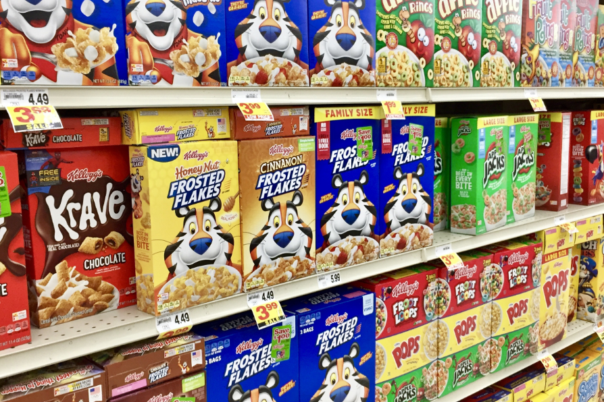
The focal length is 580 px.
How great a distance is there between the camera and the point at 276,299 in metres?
1.48

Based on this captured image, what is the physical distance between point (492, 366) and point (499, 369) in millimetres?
60

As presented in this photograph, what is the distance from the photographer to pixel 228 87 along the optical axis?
1332mm

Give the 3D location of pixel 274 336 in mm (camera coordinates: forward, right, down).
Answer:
(1505, -71, 355)

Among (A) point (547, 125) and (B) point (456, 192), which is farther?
(A) point (547, 125)

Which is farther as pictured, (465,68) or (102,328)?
(465,68)

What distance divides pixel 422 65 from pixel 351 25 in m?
0.32

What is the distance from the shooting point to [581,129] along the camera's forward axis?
2.50 metres

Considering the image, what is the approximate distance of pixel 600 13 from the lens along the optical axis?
2.55 m

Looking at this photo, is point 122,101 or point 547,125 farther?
point 547,125

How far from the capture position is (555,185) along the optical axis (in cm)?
244

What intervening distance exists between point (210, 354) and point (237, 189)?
1.31 feet

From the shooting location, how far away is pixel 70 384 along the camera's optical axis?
1.15 meters

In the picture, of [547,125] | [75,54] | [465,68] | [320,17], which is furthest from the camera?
[547,125]

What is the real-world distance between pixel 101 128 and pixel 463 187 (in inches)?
50.6

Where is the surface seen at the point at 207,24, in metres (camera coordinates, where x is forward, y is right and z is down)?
(1.30, -0.21, -0.40)

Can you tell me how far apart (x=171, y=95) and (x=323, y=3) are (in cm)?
51

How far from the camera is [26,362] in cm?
111

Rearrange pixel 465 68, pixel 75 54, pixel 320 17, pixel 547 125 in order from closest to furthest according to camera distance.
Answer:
1. pixel 75 54
2. pixel 320 17
3. pixel 465 68
4. pixel 547 125

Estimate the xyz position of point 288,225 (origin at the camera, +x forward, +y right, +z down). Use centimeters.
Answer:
(152, -4, 6)

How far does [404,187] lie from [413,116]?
22 centimetres

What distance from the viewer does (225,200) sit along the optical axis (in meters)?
1.39

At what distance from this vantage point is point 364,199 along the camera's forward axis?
1690 millimetres
